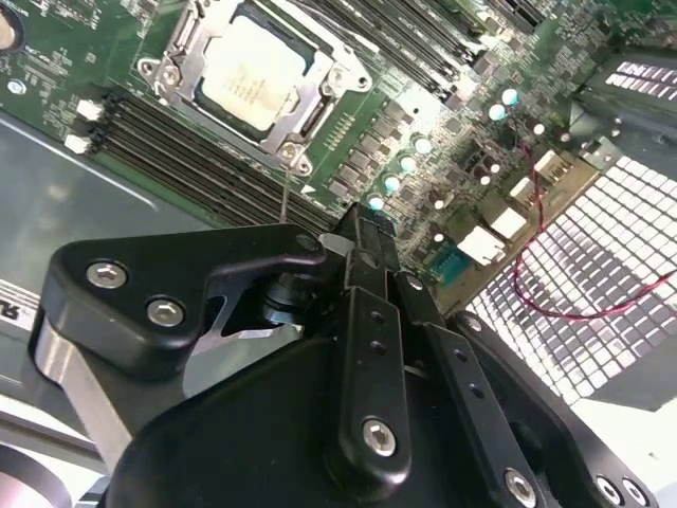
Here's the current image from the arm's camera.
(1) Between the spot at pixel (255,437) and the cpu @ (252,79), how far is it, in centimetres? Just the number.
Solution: 18.8
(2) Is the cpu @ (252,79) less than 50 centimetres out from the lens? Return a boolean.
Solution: true
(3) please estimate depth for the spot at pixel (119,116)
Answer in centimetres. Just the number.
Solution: 22.0
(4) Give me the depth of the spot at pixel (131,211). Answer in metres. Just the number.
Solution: 0.240
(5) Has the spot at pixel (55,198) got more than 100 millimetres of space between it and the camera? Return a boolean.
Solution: true
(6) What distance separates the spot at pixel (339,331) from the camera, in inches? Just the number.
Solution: 3.6
